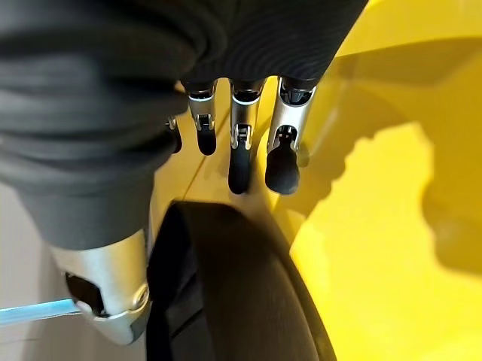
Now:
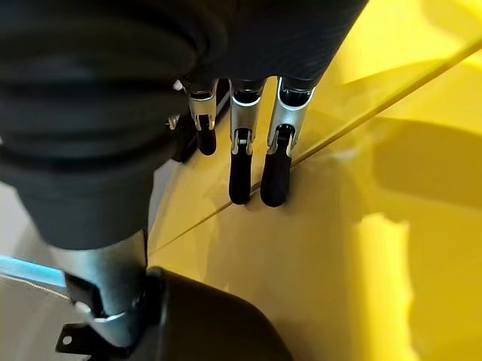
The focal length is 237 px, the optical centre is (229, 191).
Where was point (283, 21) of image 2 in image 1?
on the gripper
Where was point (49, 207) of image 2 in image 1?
on the gripper
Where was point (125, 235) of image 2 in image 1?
on the gripper
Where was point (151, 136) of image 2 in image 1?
on the gripper
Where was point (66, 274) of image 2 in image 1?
on the gripper
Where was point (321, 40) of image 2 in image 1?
on the gripper
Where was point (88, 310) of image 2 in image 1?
on the gripper
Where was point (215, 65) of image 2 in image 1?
on the gripper
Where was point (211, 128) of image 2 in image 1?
on the gripper
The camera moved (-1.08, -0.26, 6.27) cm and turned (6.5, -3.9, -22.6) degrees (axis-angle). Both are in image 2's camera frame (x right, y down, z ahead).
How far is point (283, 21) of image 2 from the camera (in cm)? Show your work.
Match in image 1: it moves with the camera, so can't triangulate
Estimated depth ~ 6.2 cm
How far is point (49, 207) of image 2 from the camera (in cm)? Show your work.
Match in image 1: it moves with the camera, so can't triangulate
Estimated depth ~ 5.4 cm
